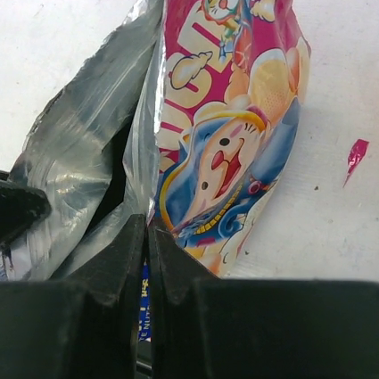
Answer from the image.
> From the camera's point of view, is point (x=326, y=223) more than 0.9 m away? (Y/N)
N
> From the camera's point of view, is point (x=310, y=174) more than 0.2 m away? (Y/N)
Y
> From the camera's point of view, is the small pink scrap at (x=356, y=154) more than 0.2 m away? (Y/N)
Y
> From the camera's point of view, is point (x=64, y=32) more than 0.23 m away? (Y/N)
Y
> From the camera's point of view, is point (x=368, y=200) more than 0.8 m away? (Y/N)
N
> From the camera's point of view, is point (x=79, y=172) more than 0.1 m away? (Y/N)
Y
